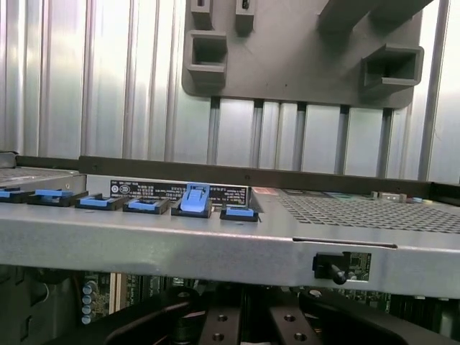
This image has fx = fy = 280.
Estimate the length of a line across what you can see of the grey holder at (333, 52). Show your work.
True size ≈ 18.2 cm
Opposite edges: (184, 45), (422, 54)
Apparent size = √((422 - 184)² + (54 - 45)²) = 238 px
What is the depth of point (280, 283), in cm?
9.6
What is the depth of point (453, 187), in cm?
22.4
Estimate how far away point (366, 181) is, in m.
0.246
